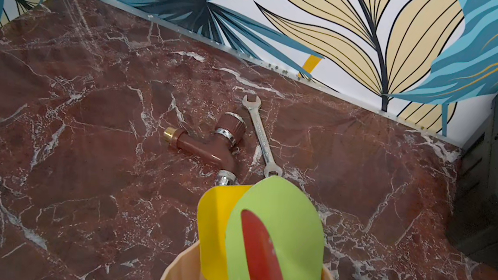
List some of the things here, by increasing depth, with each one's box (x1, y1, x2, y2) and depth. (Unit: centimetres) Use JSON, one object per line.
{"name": "brown pipe fitting", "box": [163, 112, 246, 175], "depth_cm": 38.8}
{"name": "metal wrench", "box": [242, 96, 283, 177], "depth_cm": 40.0}

